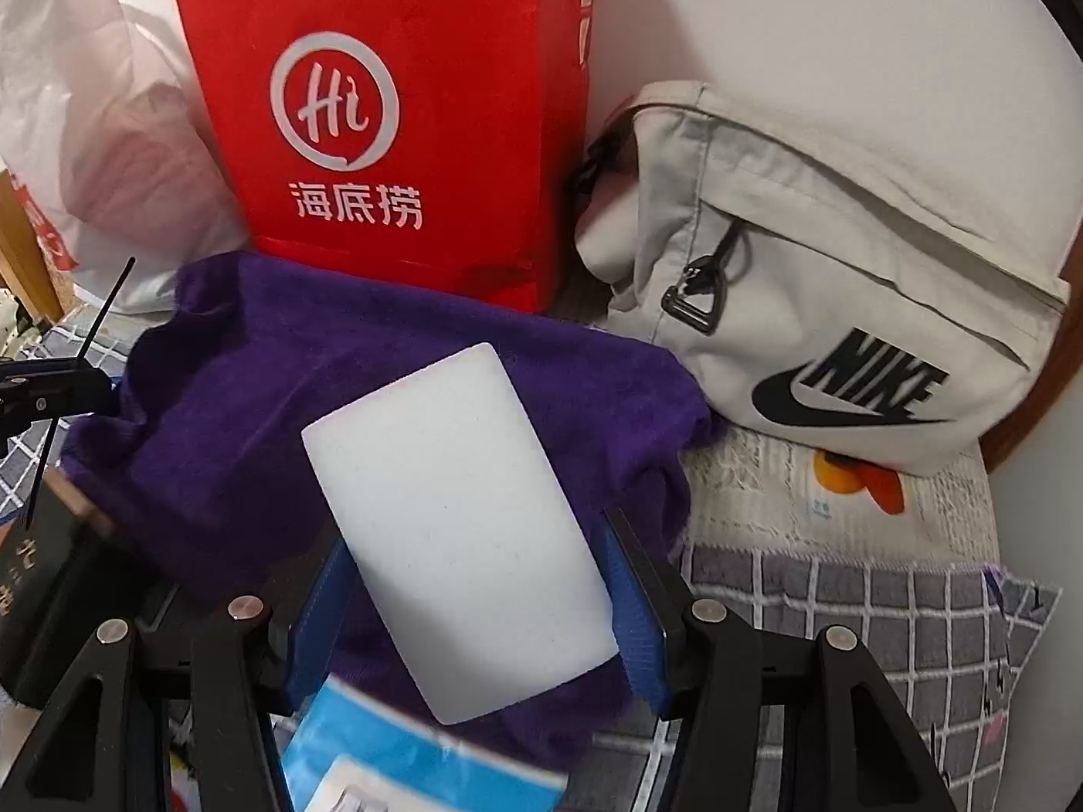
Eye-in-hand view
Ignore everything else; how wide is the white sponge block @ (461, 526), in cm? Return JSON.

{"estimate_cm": 4.8}

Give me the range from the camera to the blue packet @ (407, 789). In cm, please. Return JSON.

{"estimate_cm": 10.9}

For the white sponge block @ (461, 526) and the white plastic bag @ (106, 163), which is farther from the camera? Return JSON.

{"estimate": "white plastic bag"}

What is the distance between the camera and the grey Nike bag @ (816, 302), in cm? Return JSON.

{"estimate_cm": 18.6}

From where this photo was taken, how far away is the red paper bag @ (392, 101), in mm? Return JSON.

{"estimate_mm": 203}

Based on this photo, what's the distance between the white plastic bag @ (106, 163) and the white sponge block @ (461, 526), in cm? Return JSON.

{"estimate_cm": 34.6}

